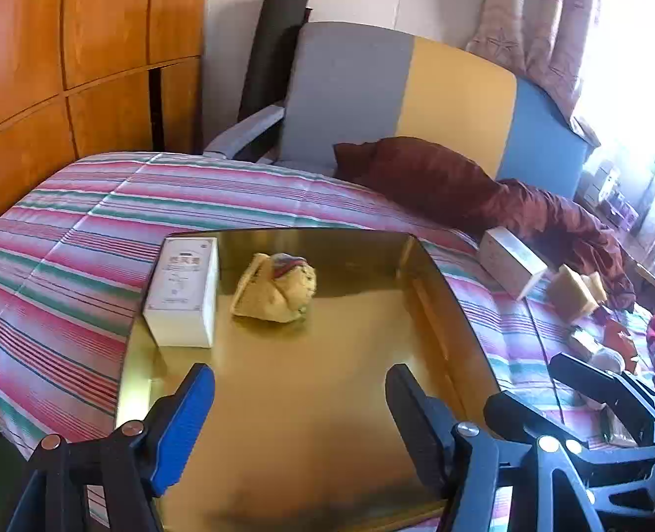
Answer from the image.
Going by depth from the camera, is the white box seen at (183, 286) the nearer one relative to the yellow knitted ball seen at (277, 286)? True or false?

true

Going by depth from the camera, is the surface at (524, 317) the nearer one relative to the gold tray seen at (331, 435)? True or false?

false

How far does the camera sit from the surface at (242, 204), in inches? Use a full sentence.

Relative to the camera, the surface at (242, 204) sits at a depth of 16.7 in.

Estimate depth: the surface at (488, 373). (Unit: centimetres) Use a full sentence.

The surface at (488, 373) appears at a camera distance of 21.2 cm.

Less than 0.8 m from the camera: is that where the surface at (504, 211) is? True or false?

true

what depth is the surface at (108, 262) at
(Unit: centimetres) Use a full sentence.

From the lens, the surface at (108, 262) is about 29.9 cm away.

